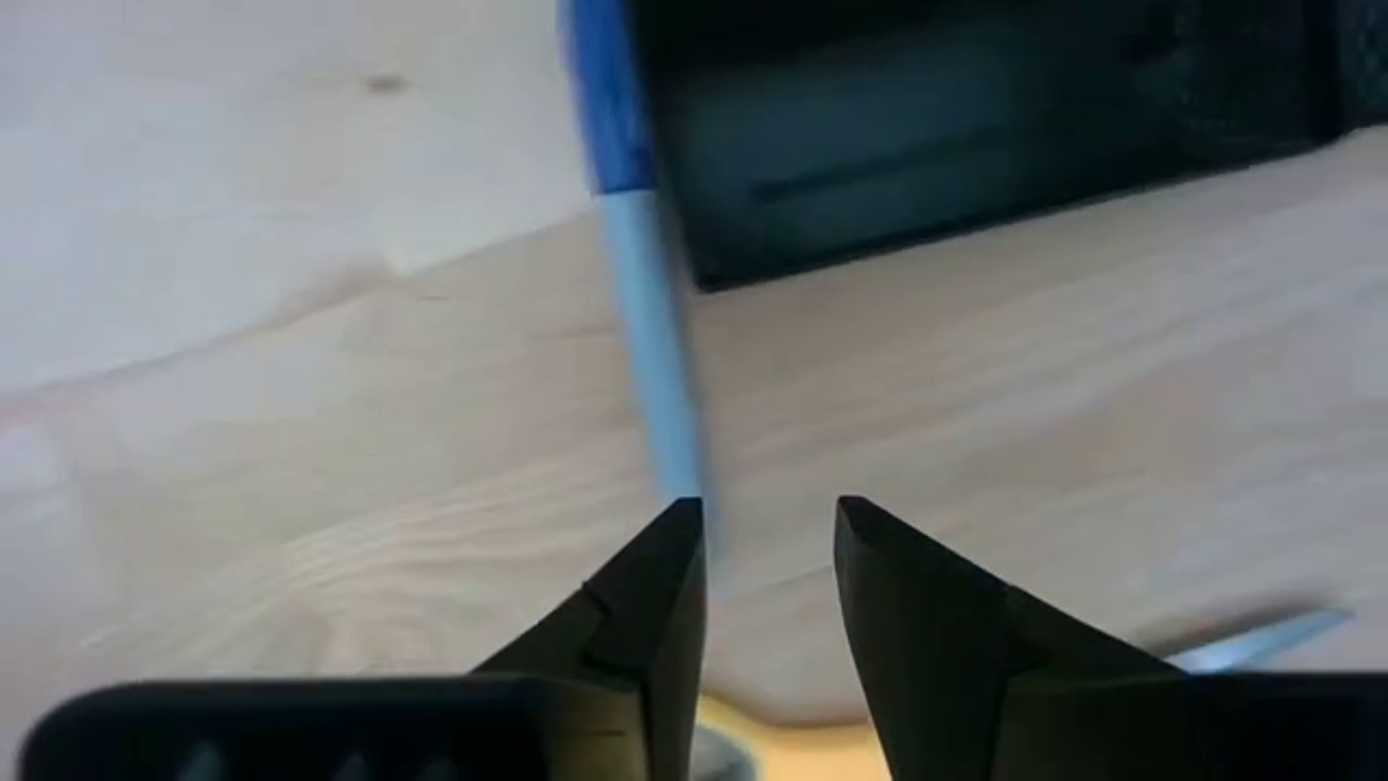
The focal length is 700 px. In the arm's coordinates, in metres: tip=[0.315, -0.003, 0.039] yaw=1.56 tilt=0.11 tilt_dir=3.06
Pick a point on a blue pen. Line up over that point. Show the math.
Blue pen: pixel (640, 283)
Spot straight below the gripper: (744, 432)
Offset right in the image ≈ -0.022 m
Offset up in the image ≈ 0.033 m
Image right, in the arm's axes = (cos(yaw), sin(yaw)) = (cos(1.56), sin(1.56)) = (0.011, 1.000)
Image up, in the arm's axes = (-sin(yaw), cos(yaw)) = (-1.000, 0.011)
Move = offset right × image right + offset up × image up = -0.022 × (0.011, 1.000) + 0.033 × (-1.000, 0.011) = (-0.033, -0.022) m
Goal = tip + move = (0.315, -0.003) + (-0.033, -0.022) = (0.282, -0.025) m
Distance to move = √((-0.033)² + (-0.022)²) = 0.040 m
Lined up before the move (within 0.02 m)? 0.040 ≥ 0.02, so no
